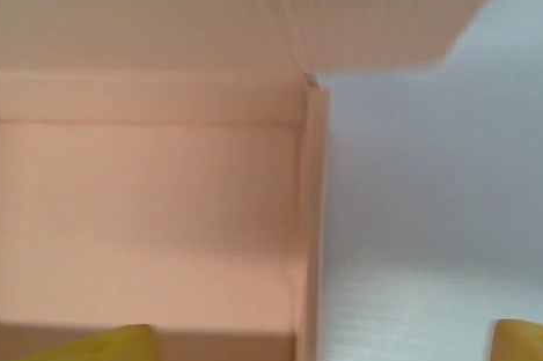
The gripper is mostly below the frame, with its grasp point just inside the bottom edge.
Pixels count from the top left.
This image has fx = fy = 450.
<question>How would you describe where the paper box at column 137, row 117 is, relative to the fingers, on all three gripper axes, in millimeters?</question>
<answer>70 left; 17 up; 95 forward</answer>
